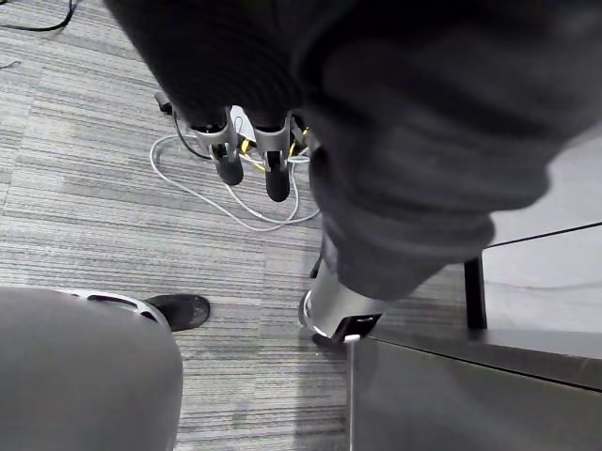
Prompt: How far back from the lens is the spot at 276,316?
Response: 591 millimeters.

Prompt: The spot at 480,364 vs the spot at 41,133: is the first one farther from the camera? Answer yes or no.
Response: No.

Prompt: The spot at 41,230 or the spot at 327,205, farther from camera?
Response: The spot at 41,230.

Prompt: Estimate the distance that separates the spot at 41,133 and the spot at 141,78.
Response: 216 millimeters.

